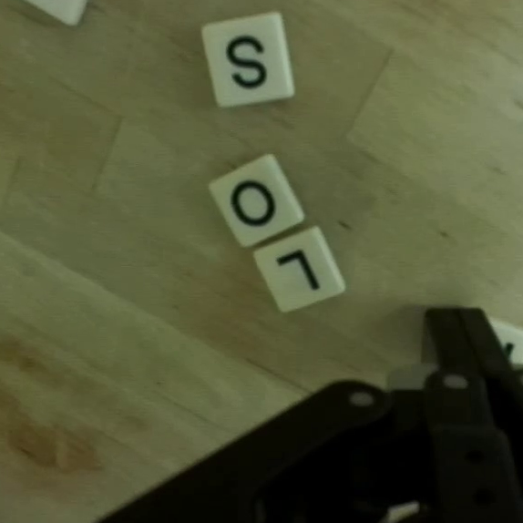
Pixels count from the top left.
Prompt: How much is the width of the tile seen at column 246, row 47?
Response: It measures about 19 millimetres.

